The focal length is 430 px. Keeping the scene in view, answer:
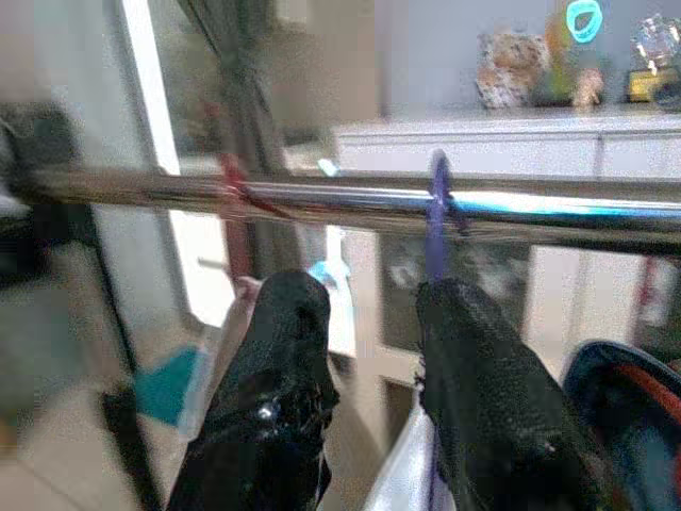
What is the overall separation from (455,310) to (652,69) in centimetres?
90.3

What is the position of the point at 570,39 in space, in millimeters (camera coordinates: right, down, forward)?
(432, -396, 807)

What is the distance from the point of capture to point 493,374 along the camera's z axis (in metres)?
0.064

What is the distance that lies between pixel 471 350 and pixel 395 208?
0.309ft

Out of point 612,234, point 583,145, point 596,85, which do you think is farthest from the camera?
point 596,85

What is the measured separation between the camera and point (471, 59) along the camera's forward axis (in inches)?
36.35

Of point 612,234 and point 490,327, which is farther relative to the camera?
point 612,234

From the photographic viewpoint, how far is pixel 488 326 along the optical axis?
0.074 metres

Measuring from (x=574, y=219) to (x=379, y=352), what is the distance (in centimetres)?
77.7

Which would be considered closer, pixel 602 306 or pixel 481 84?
pixel 602 306

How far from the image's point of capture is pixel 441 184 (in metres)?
0.146

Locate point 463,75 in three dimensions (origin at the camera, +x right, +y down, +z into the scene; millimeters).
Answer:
(269, -385, 942)

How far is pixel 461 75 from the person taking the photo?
3.101 feet

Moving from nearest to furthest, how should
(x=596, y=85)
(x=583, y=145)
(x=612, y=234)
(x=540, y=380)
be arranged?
(x=540, y=380) < (x=612, y=234) < (x=583, y=145) < (x=596, y=85)

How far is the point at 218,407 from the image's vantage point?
66 millimetres

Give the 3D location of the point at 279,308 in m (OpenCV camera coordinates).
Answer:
(-0.012, 0.011, 0.081)

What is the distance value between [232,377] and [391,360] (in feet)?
2.782

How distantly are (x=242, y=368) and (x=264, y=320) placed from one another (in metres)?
0.011

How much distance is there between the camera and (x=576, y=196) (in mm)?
137

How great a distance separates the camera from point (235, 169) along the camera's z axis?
0.637ft

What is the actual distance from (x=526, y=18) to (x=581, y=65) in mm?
151

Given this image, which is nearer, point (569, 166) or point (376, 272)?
point (569, 166)

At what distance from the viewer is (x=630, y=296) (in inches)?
22.94
